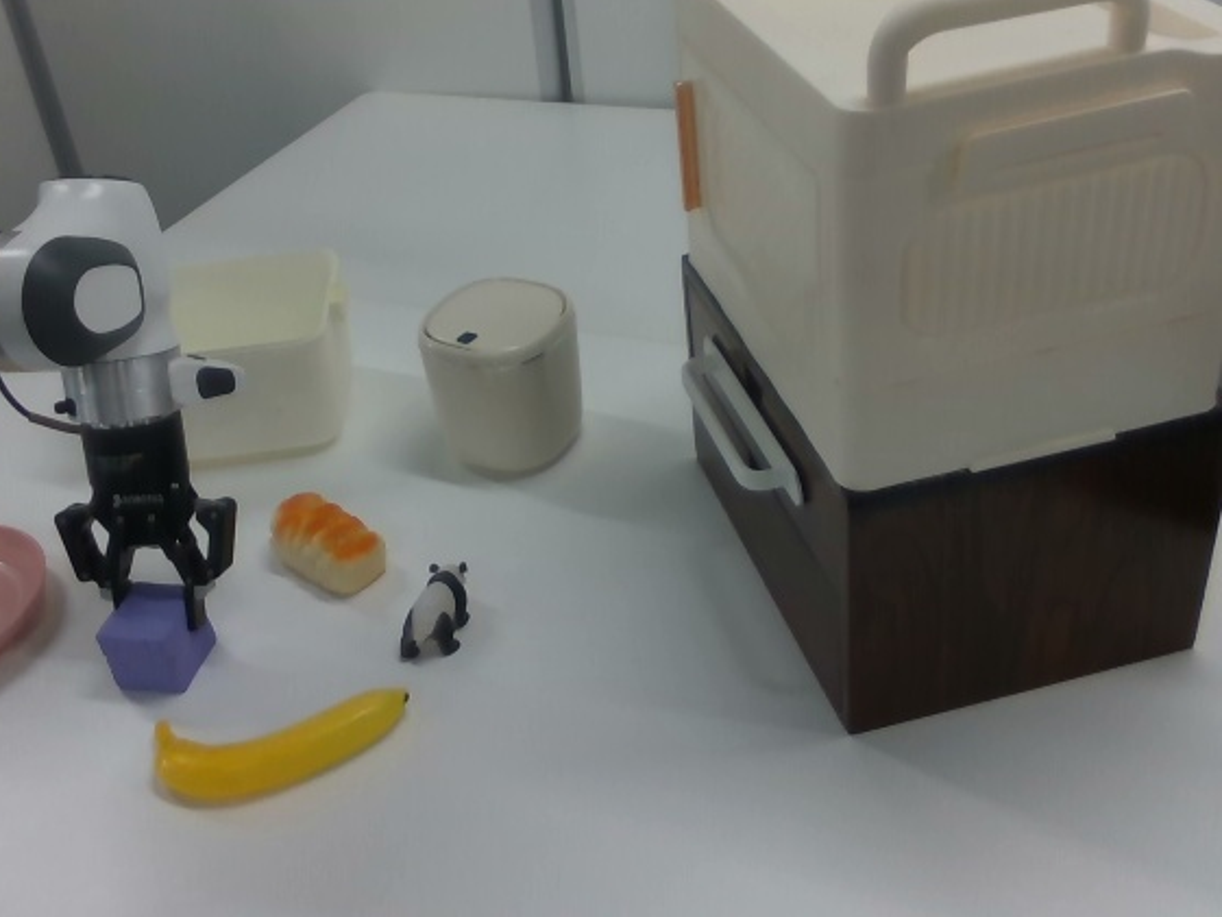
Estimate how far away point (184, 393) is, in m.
1.000
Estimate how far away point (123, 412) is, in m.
0.971
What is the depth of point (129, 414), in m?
0.973
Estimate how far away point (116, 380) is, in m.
0.965
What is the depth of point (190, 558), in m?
1.045
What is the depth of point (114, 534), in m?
1.023
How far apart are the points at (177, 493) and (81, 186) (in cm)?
24.1
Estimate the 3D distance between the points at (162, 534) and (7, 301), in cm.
23.7
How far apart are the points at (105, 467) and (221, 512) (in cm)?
9.2
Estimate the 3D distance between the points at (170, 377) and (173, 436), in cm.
4.9
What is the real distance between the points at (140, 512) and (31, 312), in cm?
21.8
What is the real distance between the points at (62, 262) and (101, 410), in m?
0.138
